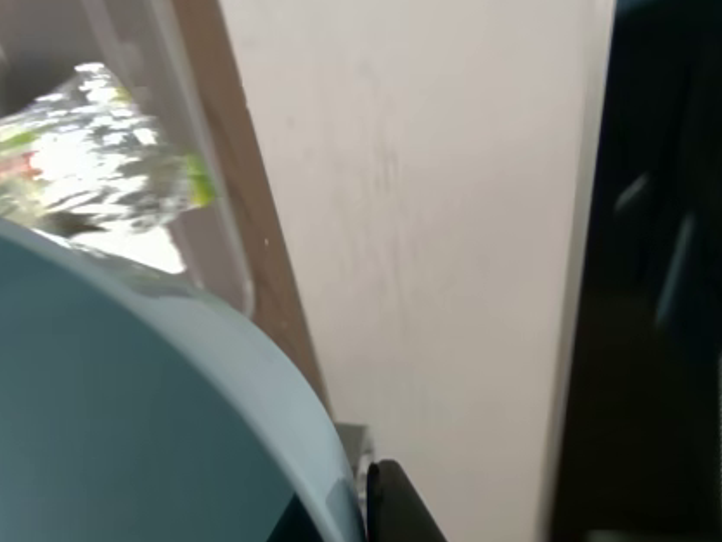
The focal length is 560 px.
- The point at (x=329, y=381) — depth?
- Around 894 mm.
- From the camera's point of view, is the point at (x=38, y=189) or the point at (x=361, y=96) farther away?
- The point at (x=361, y=96).
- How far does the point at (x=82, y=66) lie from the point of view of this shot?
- Around 268 mm.
